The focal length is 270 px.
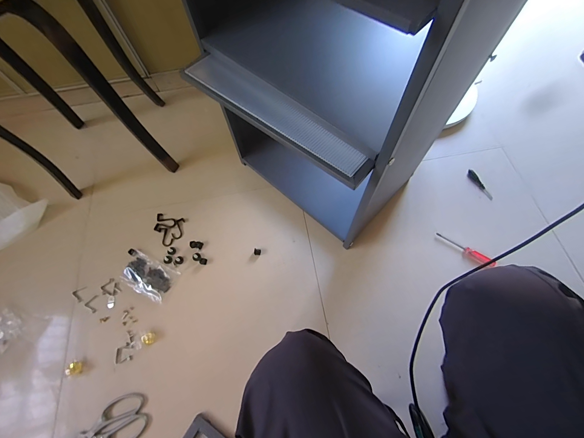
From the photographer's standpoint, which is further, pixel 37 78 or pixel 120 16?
pixel 120 16

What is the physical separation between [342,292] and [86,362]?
1.959 ft

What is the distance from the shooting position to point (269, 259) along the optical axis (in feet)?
2.23

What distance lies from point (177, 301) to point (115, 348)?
16.0 centimetres

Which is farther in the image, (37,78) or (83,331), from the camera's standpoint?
(37,78)

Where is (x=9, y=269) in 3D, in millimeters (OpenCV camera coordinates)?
(-739, 133, 706)

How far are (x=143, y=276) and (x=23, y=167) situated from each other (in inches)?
21.09

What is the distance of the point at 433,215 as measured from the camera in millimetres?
705

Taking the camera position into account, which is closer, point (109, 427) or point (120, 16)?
point (109, 427)

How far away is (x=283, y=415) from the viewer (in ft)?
0.89

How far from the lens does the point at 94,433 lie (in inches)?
21.35

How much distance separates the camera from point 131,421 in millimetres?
554

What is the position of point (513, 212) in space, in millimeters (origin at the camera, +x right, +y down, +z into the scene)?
(571, -16, 696)

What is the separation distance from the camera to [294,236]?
2.273 ft

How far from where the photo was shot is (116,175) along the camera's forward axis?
2.790ft

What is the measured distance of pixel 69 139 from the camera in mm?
867

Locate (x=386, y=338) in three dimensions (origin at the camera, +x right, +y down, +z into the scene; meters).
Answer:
(0.206, 0.262, 0.589)

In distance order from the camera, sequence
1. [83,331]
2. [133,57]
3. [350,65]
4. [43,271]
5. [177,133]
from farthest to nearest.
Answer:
[177,133]
[133,57]
[43,271]
[83,331]
[350,65]

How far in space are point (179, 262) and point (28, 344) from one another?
0.38 metres

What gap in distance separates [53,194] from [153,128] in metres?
0.36

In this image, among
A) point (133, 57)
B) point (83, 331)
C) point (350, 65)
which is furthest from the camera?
point (133, 57)

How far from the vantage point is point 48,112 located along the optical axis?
92.4 cm

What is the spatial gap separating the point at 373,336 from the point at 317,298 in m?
0.14
